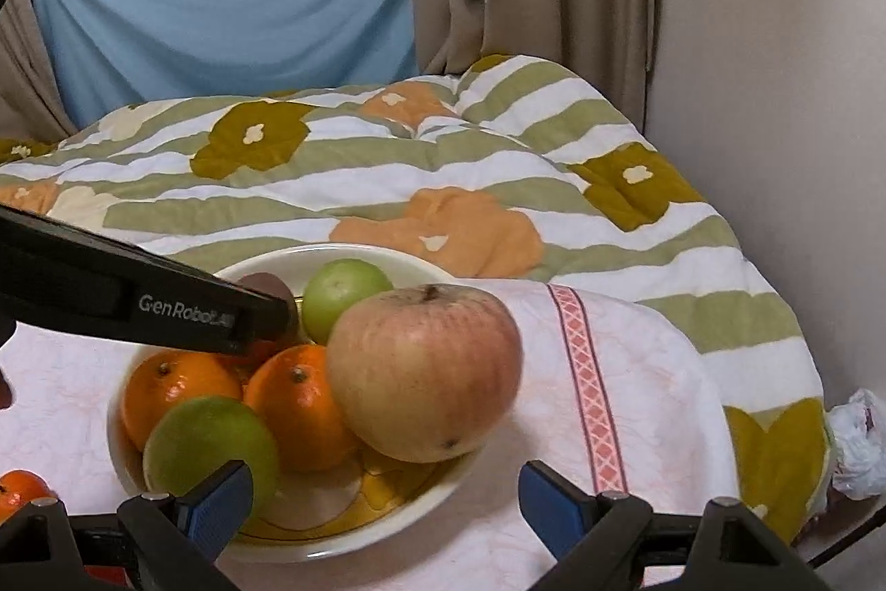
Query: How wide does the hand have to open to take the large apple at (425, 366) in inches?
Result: Roughly 3 inches
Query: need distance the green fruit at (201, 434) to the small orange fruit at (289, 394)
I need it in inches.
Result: Roughly 2 inches
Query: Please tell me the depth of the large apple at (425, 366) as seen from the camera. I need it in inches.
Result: Roughly 6 inches
